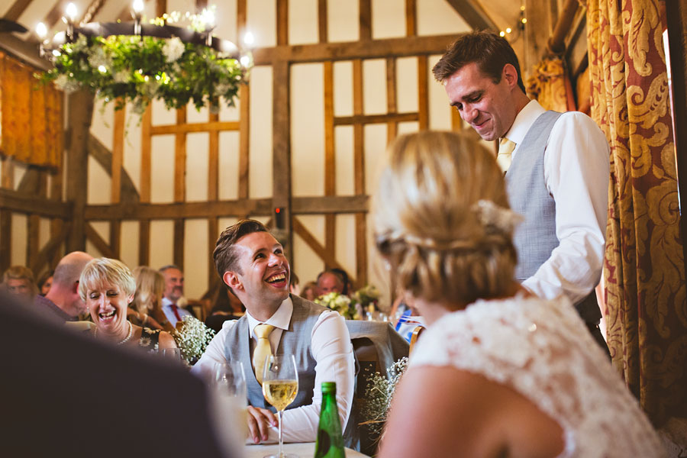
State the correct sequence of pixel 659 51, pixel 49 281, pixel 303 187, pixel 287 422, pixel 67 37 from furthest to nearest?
1. pixel 303 187
2. pixel 49 281
3. pixel 67 37
4. pixel 659 51
5. pixel 287 422

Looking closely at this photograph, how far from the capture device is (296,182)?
9211mm

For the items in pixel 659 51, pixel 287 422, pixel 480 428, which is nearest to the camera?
pixel 480 428

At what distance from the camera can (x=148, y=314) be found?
4.90 m

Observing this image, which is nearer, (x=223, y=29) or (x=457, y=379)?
(x=457, y=379)

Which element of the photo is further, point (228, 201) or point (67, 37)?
point (228, 201)

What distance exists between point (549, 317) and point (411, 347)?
994mm

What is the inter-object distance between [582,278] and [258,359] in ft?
3.79

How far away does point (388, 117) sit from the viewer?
355 inches

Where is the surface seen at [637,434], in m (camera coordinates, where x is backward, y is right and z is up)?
(-0.90, 0.42, -0.29)

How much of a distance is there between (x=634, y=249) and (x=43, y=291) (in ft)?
18.3

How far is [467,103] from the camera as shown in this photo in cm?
200

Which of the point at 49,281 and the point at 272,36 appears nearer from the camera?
the point at 49,281

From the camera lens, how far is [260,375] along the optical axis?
2166mm

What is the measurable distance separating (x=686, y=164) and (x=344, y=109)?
7.18 metres

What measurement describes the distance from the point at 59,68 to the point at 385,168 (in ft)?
14.5

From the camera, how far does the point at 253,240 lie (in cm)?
242

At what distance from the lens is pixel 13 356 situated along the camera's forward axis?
39cm

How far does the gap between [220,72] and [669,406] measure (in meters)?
3.70

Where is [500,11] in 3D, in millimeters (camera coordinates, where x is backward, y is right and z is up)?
(-6707, 1666, 2315)

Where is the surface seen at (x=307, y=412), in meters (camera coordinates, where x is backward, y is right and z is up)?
(-1.87, -0.11, -0.54)

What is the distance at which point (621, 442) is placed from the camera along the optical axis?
87cm

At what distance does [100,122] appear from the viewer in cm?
968
